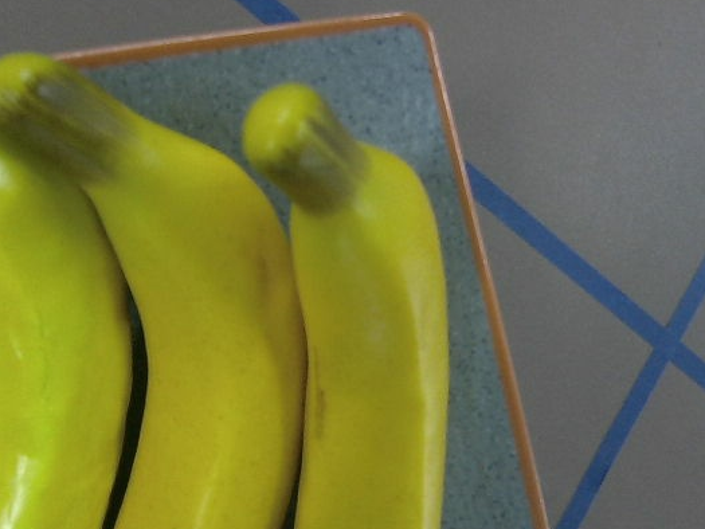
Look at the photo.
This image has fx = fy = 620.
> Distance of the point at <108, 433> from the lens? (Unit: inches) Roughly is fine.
5 in or so.
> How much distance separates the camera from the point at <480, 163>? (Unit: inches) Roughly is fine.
10 in from the camera.
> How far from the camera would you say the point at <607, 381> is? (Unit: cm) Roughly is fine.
It's roughly 26 cm from the lens.
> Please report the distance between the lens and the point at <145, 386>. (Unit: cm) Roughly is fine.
The camera is 15 cm from the point at <145, 386>.
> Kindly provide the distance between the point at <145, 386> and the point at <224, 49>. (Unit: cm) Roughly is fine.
Around 9 cm.
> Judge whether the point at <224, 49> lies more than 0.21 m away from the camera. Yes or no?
No
